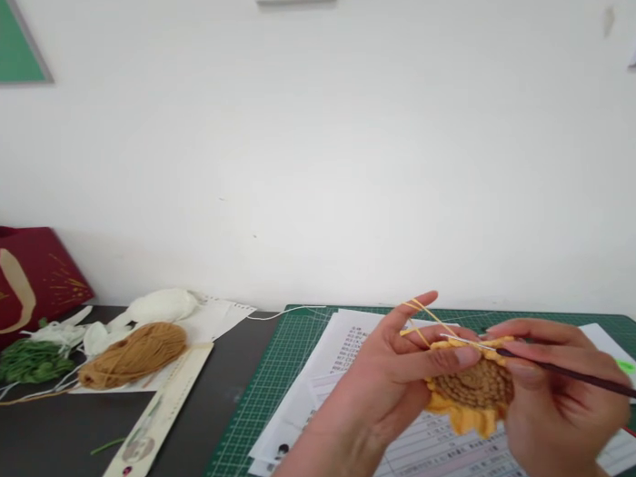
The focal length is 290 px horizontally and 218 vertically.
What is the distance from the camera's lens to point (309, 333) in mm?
450

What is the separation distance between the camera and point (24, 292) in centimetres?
48.4

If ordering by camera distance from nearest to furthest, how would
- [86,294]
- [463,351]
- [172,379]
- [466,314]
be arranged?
[463,351] < [172,379] < [466,314] < [86,294]

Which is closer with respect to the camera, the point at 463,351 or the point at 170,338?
the point at 463,351

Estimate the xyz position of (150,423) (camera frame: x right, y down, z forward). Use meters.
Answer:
(-0.185, 0.272, 0.313)

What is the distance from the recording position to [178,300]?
20.16 inches

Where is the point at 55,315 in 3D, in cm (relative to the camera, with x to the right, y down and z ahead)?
(-46.8, 18.5, 53.7)

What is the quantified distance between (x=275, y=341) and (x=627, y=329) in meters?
0.567

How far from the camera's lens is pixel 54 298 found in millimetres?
533

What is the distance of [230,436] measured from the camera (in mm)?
287

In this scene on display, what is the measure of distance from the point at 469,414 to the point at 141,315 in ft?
1.603

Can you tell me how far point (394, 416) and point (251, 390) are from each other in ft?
0.745

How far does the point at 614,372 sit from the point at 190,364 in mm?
441

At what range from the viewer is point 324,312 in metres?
0.507

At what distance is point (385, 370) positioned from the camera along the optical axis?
18.9cm

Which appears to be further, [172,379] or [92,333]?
[92,333]

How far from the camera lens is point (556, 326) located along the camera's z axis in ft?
0.579

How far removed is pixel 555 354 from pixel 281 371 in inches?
12.82

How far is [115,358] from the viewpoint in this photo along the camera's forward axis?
355 mm

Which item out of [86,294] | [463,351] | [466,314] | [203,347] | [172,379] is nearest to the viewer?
[463,351]

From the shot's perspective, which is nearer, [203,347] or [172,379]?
[172,379]

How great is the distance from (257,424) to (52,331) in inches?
14.83

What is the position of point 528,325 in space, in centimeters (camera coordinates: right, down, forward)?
(14.2, 7.8, 18.0)
